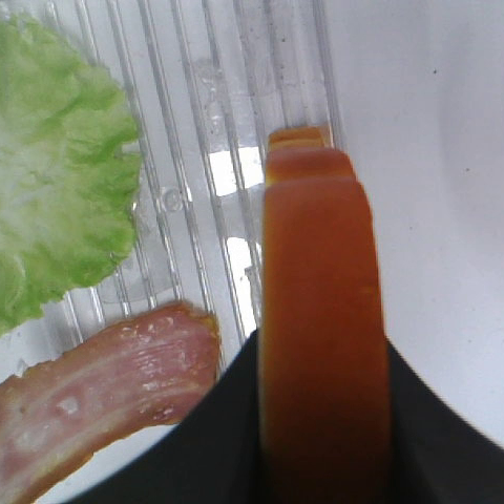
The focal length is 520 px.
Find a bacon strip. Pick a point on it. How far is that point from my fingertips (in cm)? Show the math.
Where the fingertips would meet: at (313, 365), depth ≈ 12.1 cm
Bacon strip: at (138, 377), depth ≈ 20.9 cm
Forward = object depth − fingertip depth = 20.9 − 12.1 = 8.8 cm
Right of the fingertips ≈ -7.0 cm
Down from the fingertips ≈ 2.8 cm
Distance = √(forward² + right² + down²) = √(8.8² + (-7.0)² + 2.8²) = 11.6 cm
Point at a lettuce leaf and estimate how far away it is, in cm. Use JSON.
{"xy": [58, 175], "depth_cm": 18.8}
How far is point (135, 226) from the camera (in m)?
0.203
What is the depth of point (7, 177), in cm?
18.2
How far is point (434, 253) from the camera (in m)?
0.210
